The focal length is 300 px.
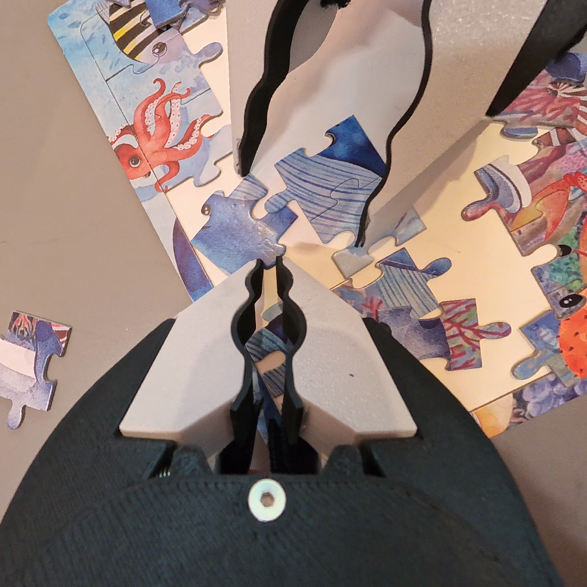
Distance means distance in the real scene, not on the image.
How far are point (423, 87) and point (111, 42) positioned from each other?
0.547 ft

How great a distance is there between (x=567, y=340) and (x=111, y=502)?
19.2 centimetres

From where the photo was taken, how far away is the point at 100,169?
0.153m

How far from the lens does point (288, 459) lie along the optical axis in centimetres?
15.2

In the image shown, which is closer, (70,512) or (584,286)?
(70,512)

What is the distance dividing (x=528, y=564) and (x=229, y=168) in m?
0.166

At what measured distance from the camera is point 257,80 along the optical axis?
10.9 cm

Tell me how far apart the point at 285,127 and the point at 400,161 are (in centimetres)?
7.6

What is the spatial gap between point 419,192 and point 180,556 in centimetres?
12.1

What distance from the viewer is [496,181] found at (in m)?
0.155

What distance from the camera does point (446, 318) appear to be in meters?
0.154

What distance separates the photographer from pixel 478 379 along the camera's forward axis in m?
0.155

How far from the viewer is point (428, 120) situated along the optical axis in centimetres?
9.4

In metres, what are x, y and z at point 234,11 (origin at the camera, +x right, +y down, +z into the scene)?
(-0.021, -0.096, 0.100)

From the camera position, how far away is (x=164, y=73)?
0.500 ft

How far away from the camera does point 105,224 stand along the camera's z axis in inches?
6.01

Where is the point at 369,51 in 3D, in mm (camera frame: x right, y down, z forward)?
(37, -122, 154)

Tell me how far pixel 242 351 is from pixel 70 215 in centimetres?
14.1

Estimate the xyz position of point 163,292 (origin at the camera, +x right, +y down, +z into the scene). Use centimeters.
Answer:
(-7.0, -0.1, 15.3)
